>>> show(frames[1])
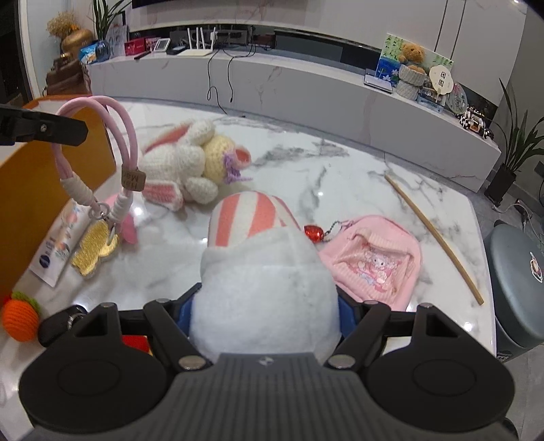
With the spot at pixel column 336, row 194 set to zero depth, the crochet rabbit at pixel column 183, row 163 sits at -7.4 cm.
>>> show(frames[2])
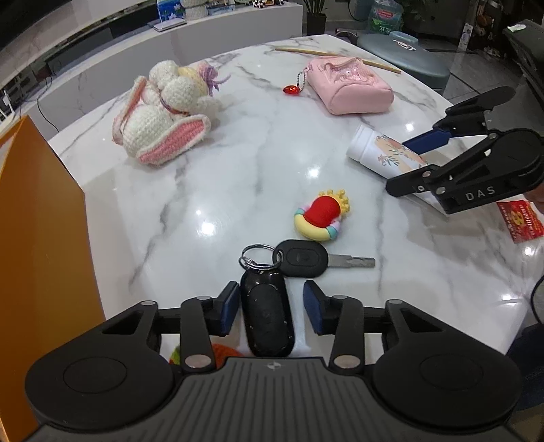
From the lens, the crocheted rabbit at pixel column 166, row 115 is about 21.4 cm away.
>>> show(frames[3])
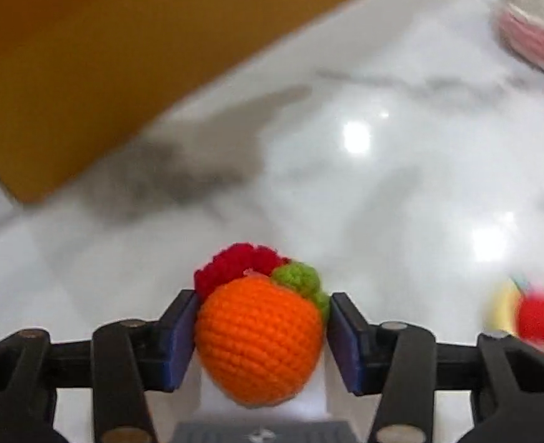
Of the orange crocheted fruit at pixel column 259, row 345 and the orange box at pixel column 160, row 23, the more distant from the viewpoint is the orange box.
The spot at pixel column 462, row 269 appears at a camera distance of 18.0 cm.
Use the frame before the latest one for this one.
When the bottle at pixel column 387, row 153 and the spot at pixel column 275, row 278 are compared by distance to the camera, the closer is the spot at pixel column 275, row 278.
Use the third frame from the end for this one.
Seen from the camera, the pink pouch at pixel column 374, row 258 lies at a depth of 20.5 cm.
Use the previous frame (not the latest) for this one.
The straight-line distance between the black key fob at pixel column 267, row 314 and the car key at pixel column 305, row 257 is 4.8 cm.
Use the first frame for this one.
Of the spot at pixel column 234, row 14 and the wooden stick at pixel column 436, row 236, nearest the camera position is the wooden stick at pixel column 436, row 236.
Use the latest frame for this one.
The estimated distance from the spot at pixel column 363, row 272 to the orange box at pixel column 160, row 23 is 13.1 cm.
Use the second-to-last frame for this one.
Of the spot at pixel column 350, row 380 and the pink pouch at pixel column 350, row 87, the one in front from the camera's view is the spot at pixel column 350, row 380.
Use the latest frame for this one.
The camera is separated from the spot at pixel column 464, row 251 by 18.3 cm.
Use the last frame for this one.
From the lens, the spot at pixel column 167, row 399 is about 15.8 cm away.
